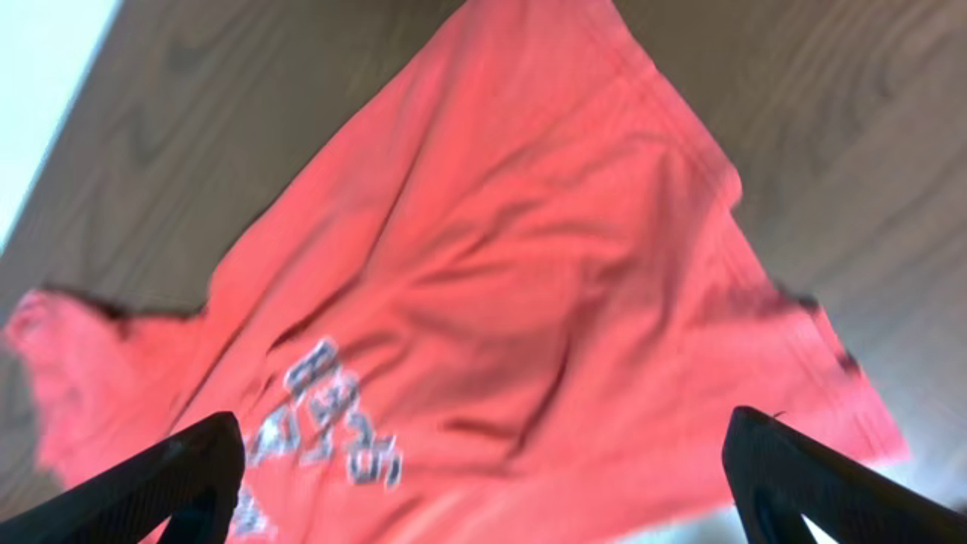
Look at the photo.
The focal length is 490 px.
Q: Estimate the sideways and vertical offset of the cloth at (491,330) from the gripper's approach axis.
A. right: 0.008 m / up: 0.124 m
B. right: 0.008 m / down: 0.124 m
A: B
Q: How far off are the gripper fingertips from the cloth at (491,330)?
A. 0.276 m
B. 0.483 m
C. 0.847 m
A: A
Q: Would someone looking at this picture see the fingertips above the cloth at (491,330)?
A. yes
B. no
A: B
